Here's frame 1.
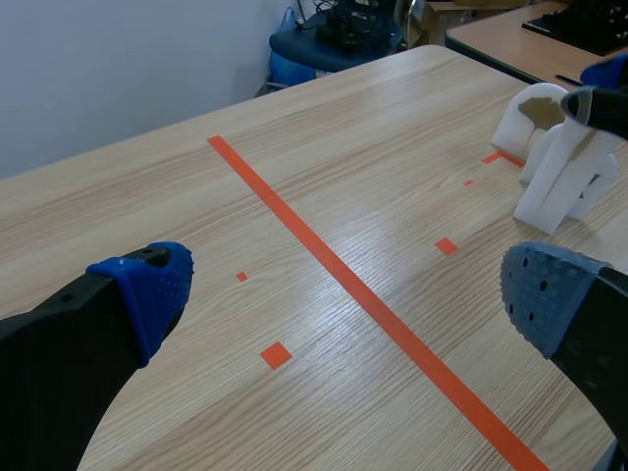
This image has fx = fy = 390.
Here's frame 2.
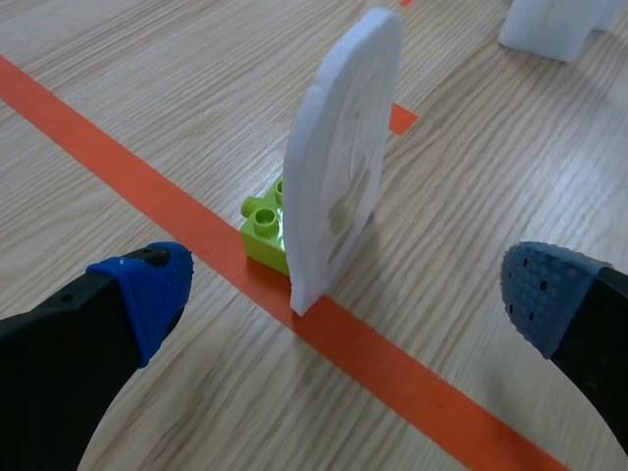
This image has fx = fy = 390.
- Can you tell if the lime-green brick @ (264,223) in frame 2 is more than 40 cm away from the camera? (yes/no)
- no
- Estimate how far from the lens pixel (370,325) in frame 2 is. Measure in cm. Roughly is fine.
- ~15 cm
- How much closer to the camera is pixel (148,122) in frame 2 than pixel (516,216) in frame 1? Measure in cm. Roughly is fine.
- 25 cm
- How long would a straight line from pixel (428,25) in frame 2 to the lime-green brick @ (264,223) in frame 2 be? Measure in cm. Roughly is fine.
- ~19 cm
